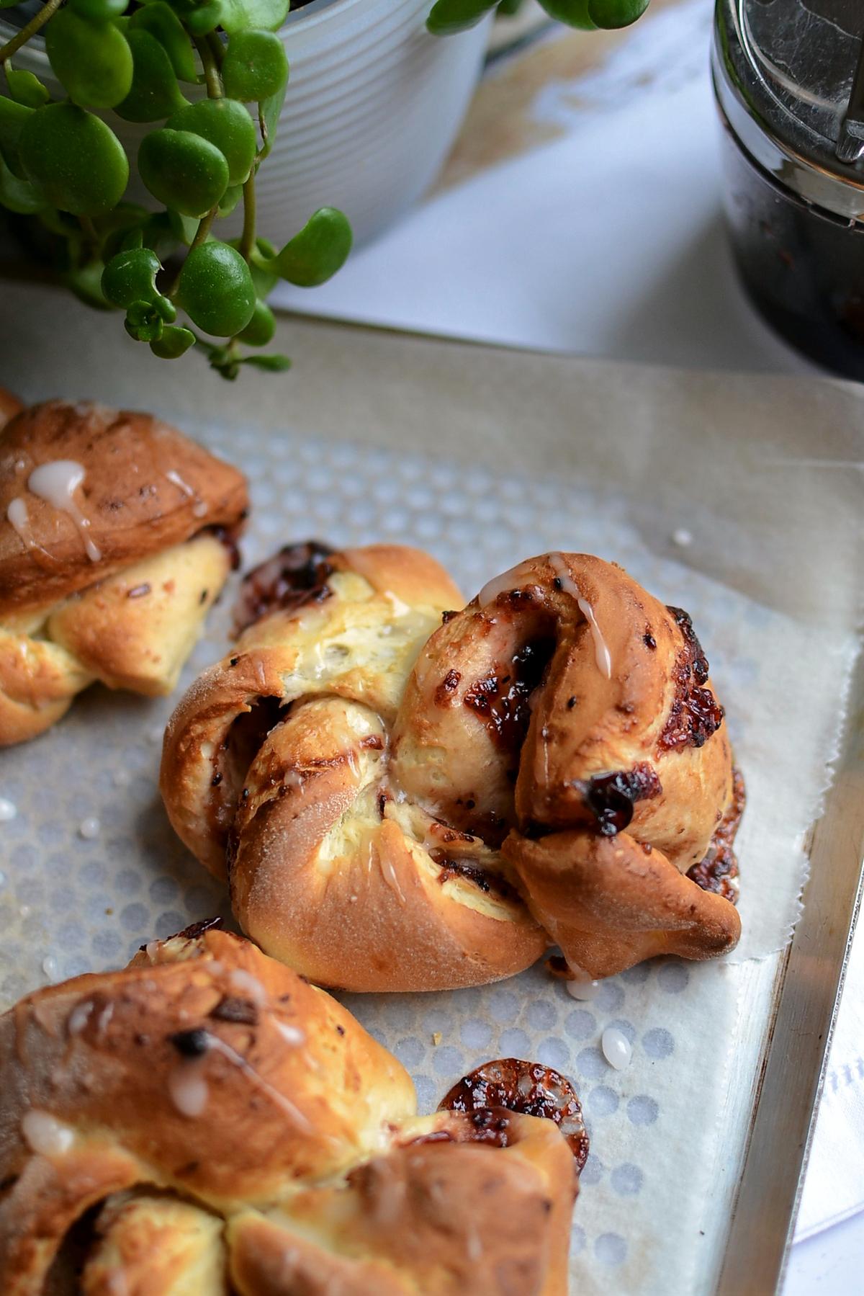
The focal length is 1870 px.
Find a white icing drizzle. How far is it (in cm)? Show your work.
Position in the image: (586, 613)
Endpoints: (554, 554), (610, 678)
Size in pixels = √((610 − 554)² + (678 − 554)²) = 136 px
Physical size ≈ 2.4 cm
Depth = focal length × physical size ÷ size in pixels = 1870 × 2.4 ÷ 136 = 33.0 cm
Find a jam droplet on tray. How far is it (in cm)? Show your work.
Position in the image: (523, 1098)
Endpoints: (463, 1077), (585, 1122)
Size in pixels = √((585 − 463)² + (1122 − 1077)²) = 130 px
Physical size ≈ 2.3 cm
Depth = focal length × physical size ÷ size in pixels = 1870 × 2.3 ÷ 130 = 33.1 cm
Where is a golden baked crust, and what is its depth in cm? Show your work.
Position in the image: (456, 774)
Endpoints: (165, 743), (740, 797)
Size in pixels = √((740 − 165)² + (797 − 743)²) = 578 px
Physical size ≈ 10.2 cm
Depth = focal length × physical size ÷ size in pixels = 1870 × 10.2 ÷ 578 = 33.0 cm
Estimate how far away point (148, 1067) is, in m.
0.300
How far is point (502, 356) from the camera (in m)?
0.403
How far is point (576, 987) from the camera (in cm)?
34.8
